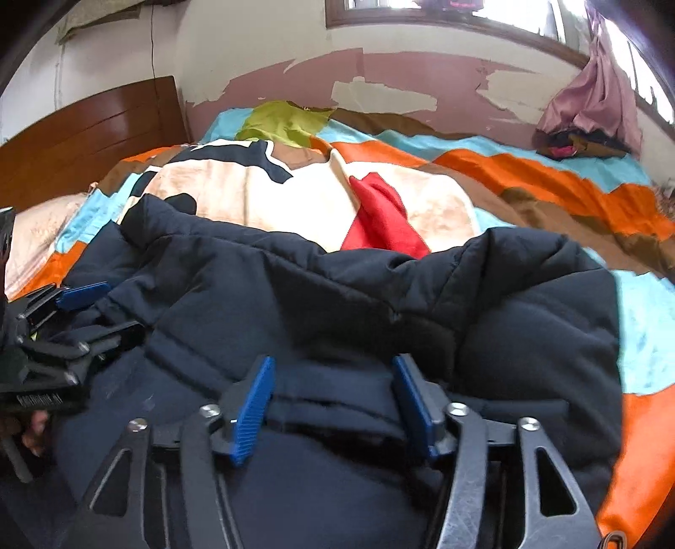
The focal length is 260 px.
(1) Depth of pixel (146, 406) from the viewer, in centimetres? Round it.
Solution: It's about 10 centimetres away.
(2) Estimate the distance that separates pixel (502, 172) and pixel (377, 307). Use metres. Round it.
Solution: Approximately 0.46 metres.
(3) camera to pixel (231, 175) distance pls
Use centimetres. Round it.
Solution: Around 31 centimetres.
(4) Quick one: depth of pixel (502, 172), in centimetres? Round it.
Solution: It's roughly 38 centimetres from the lens.
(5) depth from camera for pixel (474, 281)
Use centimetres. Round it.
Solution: Maybe 12 centimetres.
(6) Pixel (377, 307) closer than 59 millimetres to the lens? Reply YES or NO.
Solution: NO
